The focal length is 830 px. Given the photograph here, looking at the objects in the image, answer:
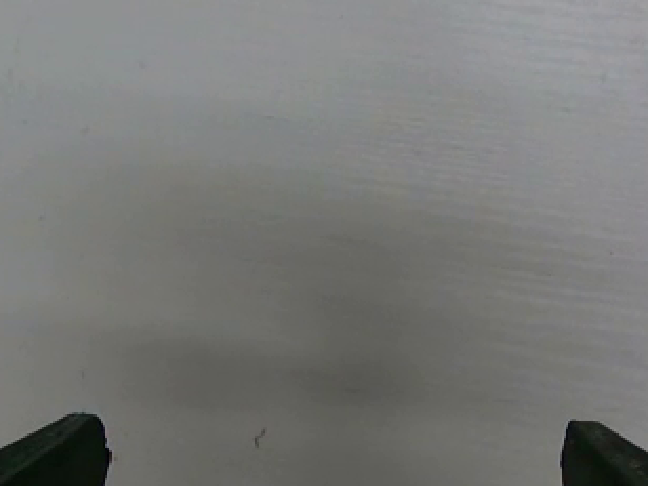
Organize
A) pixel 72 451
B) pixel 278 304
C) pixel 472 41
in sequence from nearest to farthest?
pixel 72 451, pixel 472 41, pixel 278 304

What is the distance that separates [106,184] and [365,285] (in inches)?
3.27

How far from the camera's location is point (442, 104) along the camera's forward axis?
0.779 feet

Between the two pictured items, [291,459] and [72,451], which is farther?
[291,459]

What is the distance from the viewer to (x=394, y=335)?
0.26m

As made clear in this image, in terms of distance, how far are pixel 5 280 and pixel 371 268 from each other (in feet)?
0.38

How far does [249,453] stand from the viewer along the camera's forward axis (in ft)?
0.89

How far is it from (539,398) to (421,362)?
0.04 metres

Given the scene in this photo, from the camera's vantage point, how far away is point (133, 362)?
10.51 inches

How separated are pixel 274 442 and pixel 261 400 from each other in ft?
0.05

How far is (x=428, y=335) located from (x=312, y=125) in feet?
0.24

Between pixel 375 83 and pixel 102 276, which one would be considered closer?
pixel 375 83

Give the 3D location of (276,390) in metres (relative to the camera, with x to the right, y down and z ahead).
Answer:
(-0.015, 0.048, 0.264)

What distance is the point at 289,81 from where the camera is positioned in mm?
240

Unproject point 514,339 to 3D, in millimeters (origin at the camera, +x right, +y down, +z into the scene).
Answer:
(59, 30, 252)

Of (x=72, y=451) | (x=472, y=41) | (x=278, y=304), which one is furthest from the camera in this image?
(x=278, y=304)

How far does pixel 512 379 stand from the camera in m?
0.26

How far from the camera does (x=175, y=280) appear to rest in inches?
10.18

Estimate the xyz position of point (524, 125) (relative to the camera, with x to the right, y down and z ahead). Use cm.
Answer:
(5.7, -3.3, 23.7)

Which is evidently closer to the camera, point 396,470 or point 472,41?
point 472,41

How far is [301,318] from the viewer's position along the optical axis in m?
0.26

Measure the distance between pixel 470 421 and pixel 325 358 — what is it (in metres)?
0.05

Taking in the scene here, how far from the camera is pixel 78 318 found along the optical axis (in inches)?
10.43
